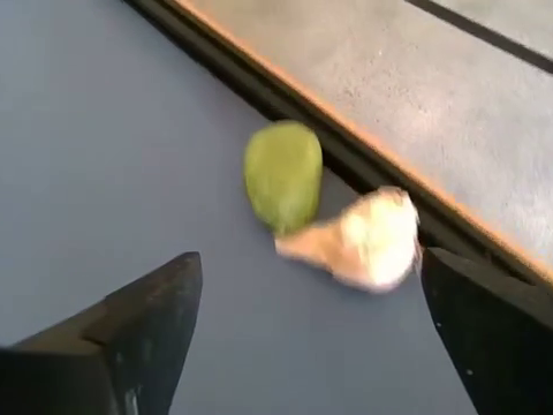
(1) For the green fruit @ [285, 174] and the point at [334, 47], which is farther from the camera? Format: JSON
Solution: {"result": "point at [334, 47]"}
(2) What is the Euclidean distance between the green fruit @ [285, 174] and the garlic bulb @ [365, 240] (centimeters)? Format: JSON
Solution: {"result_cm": 5.3}
(3) What distance separates the garlic bulb @ [365, 240] from the camera (centimeters)? Format: JSON
Solution: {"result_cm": 17.5}
(4) Camera distance of the point at [251, 378] (centimeters)? Format: JSON
Solution: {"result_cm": 18.3}
(5) Depth reading at the point at [446, 30] (centimeters)? Format: JSON
Solution: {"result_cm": 139.9}
(6) does the point at [189, 17] exceed 40 centimeters in distance from the camera
Format: JSON
Solution: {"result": false}
(7) depth from camera for the point at [466, 398]
I need it in centimeters. Format: JSON
Solution: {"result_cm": 17.3}
(8) What's the as-the-crow-flies distance from the point at [334, 47] to the point at [189, 17] (centimeters)? Format: JSON
Solution: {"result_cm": 122.6}
